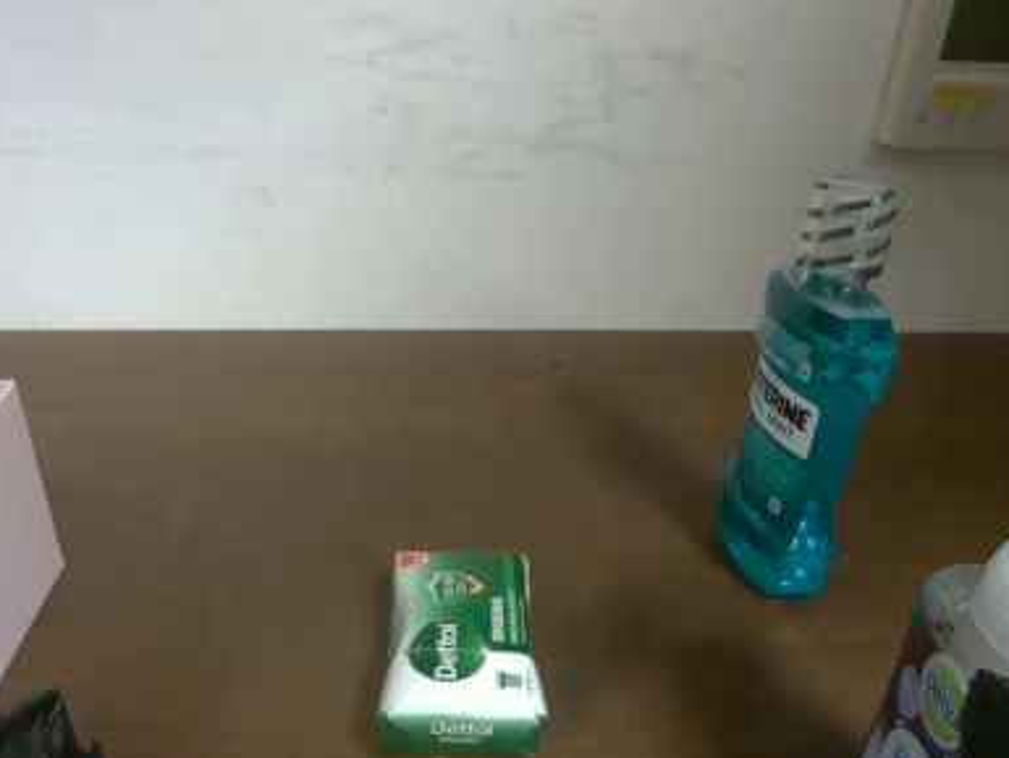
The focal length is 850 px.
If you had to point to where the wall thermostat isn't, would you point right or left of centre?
left

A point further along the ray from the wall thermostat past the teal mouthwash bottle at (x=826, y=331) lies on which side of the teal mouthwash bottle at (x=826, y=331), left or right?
left

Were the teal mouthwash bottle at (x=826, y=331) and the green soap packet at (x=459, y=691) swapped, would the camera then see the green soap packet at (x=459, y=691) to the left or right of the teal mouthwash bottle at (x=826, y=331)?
right

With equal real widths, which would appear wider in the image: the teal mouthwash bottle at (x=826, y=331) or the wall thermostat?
the teal mouthwash bottle

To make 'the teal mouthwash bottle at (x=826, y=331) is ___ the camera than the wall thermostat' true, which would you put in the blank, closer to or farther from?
closer to

